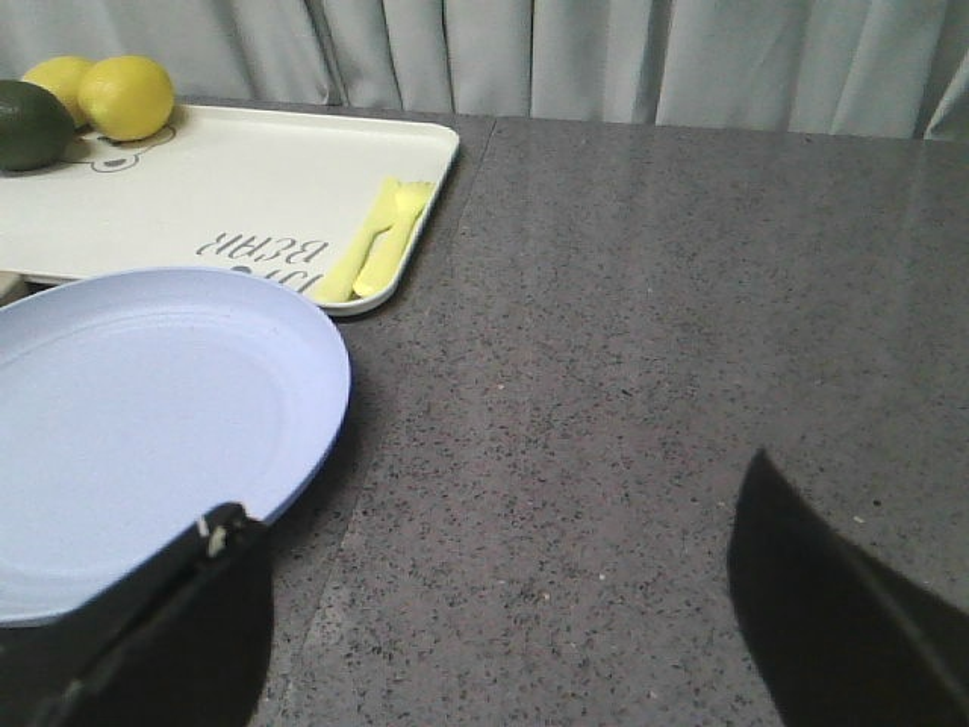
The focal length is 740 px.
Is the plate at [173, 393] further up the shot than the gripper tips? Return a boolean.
True.

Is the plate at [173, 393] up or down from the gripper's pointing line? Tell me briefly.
Move the gripper down.

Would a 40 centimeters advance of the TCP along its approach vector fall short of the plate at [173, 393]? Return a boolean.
False

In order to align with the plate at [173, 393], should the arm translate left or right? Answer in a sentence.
To grasp the plate at [173, 393], the jaws have to slide left.

